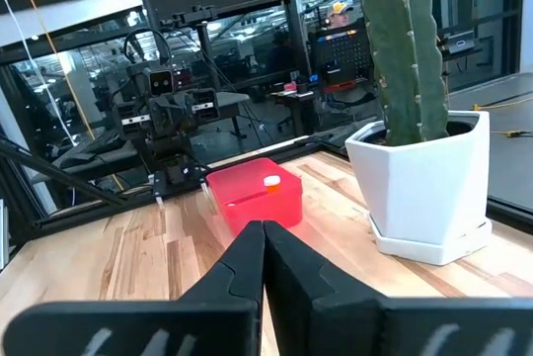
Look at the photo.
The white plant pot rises 13.7 centimetres from the work surface.
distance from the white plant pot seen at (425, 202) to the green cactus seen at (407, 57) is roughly 14.4 centimetres
